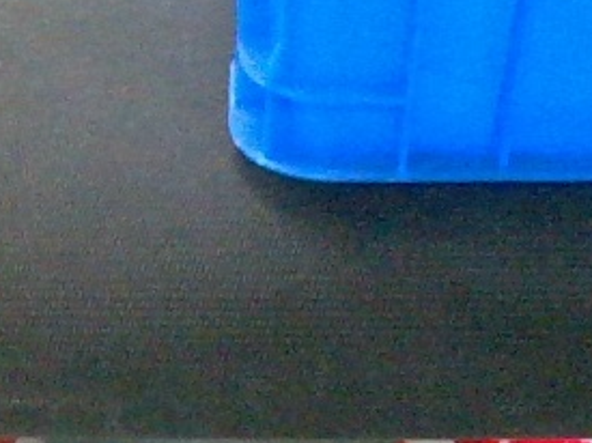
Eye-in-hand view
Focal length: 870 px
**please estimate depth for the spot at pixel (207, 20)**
The depth is 35.2 centimeters.

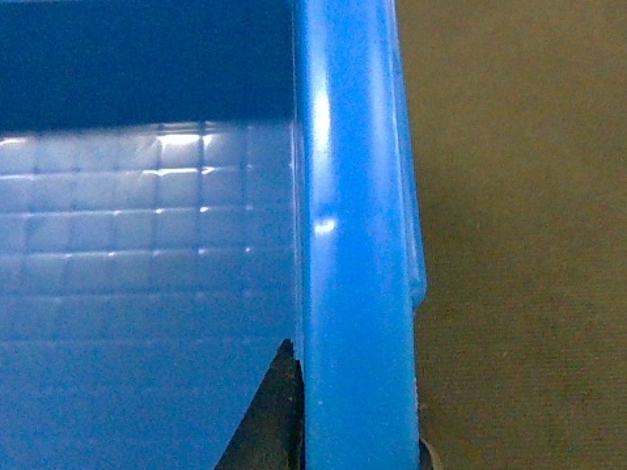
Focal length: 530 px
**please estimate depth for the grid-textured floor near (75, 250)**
The depth is 24.3 centimeters.

